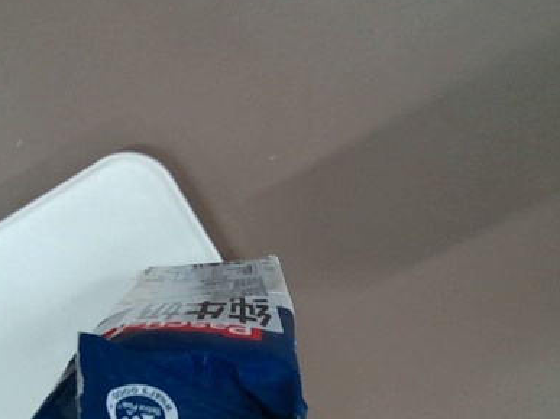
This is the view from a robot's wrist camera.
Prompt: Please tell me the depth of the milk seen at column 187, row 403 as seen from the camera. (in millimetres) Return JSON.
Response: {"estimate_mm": 123}

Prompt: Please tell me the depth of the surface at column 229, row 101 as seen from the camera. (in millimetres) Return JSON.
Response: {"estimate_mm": 371}

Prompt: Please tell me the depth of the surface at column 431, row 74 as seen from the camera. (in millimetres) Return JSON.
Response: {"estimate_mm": 376}

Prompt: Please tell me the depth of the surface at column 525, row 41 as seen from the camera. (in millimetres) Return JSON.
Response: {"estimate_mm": 375}

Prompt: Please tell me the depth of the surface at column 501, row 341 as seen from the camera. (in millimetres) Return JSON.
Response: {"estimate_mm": 434}

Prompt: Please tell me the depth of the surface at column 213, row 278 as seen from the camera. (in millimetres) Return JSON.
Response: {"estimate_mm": 233}

